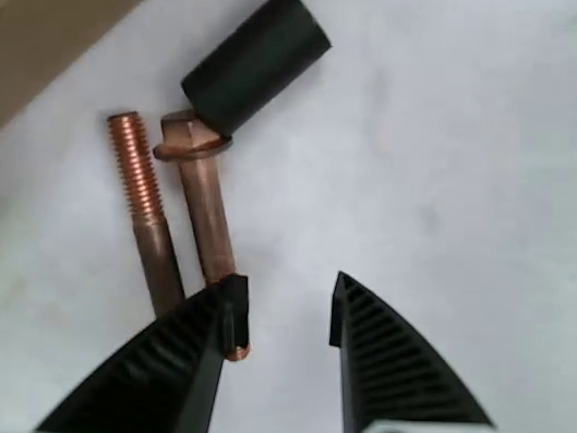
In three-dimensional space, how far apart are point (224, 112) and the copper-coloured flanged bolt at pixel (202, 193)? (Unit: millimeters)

Approx. 27 millimetres

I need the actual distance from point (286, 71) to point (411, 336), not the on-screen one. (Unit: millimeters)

Approx. 69 millimetres

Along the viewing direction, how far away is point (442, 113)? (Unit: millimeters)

Approx. 138 millimetres

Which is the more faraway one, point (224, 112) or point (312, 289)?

Point (312, 289)

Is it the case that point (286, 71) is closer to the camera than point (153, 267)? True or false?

True

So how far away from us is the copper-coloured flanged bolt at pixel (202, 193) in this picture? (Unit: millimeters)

Approx. 138 millimetres

